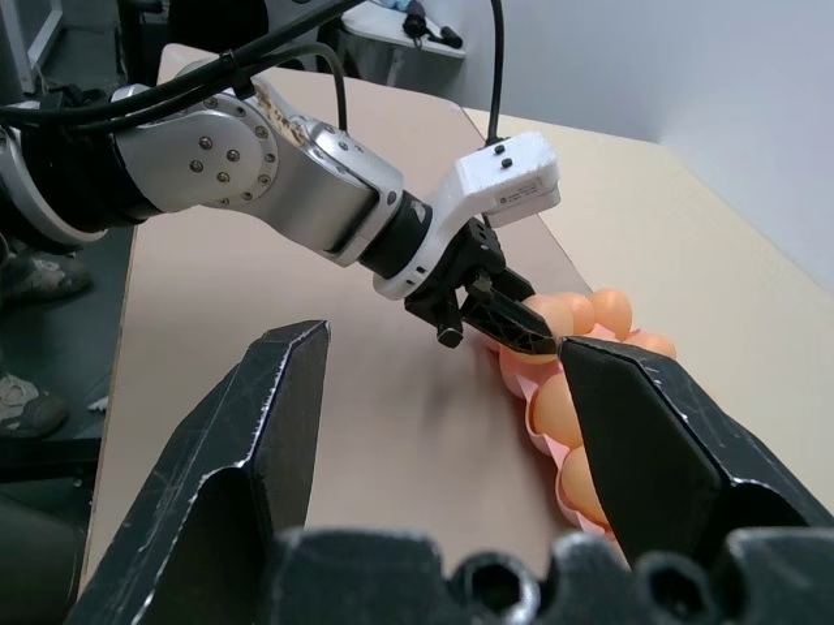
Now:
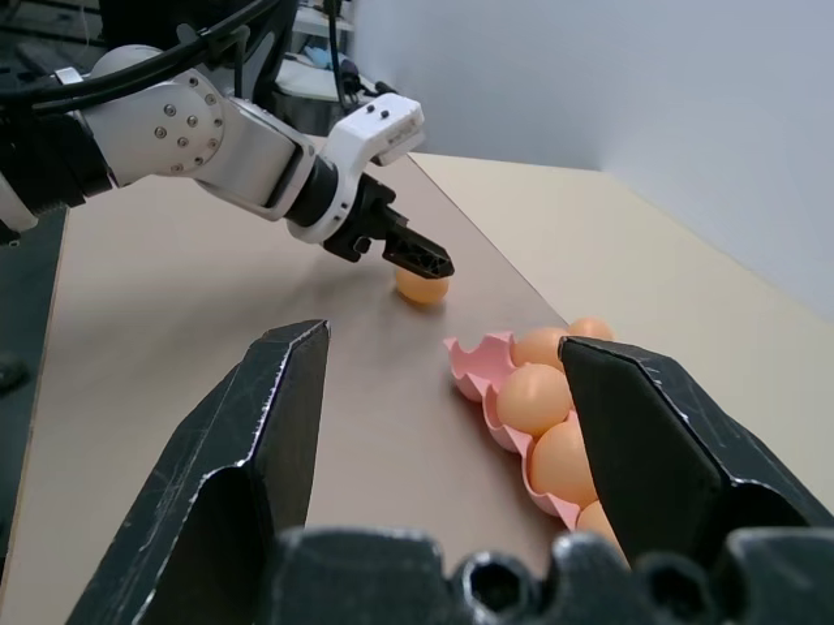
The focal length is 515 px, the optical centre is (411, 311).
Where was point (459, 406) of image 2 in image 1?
[480, 358]
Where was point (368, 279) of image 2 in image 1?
hidden
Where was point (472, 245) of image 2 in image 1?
hidden
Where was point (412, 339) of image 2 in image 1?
hidden
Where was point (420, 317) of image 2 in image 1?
hidden
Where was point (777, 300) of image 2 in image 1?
[814, 294]
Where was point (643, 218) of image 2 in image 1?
[692, 196]
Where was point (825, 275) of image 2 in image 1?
out of view
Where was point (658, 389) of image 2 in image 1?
on the gripper
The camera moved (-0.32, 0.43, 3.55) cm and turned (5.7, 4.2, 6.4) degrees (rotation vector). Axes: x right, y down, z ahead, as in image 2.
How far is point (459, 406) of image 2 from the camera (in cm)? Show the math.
Same point in image 1: (480, 358)
Lens distortion: small
Corrected for the turn = (480, 358) rotated by (-5.7, -4.2, -6.4) degrees = (450, 404)
Disparity in x = 450 − 459 = -9 px, too small to triangulate
Estimated depth ≈ 33.7 cm
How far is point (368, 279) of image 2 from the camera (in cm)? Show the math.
Same point in image 1: hidden, so can't triangulate
Estimated depth ≈ 43.6 cm
